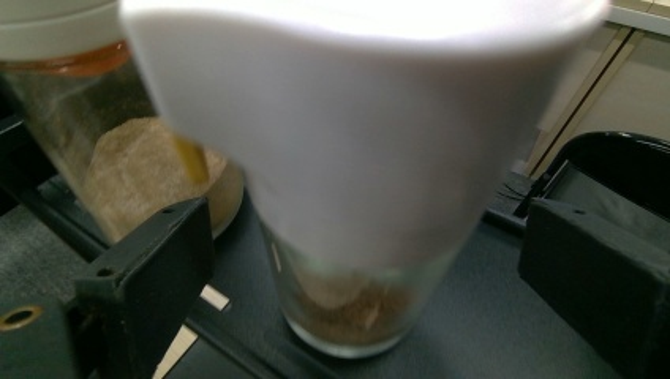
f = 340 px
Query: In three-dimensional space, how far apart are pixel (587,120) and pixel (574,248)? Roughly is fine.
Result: 218cm
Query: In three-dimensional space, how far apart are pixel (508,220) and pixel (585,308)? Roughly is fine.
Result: 12cm
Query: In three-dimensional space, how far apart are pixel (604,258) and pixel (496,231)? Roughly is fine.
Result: 13cm
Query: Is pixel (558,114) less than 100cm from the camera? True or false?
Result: false
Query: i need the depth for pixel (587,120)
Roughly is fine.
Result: 180cm
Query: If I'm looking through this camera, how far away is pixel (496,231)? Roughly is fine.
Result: 19cm
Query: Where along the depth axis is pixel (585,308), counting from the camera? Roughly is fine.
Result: 8cm
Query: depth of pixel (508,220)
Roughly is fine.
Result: 19cm
